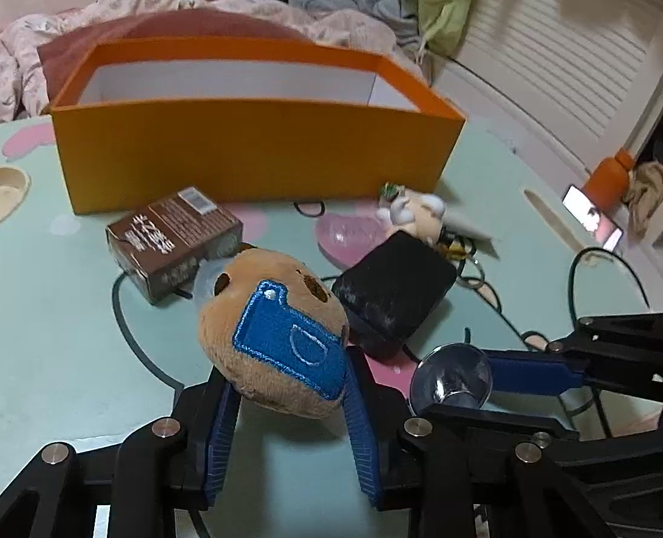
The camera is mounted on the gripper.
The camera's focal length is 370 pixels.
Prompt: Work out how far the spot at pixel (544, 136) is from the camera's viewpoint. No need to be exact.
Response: 718 millimetres

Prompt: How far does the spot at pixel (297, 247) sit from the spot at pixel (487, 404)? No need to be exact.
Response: 126 millimetres

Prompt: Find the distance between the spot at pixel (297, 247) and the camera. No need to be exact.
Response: 199 millimetres

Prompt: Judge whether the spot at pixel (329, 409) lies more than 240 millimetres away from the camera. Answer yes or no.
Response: No

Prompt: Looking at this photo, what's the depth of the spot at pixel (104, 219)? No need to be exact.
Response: 177 millimetres

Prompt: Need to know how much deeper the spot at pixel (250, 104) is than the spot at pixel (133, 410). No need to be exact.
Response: 46 millimetres

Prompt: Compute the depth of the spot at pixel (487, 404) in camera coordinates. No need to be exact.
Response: 159 millimetres

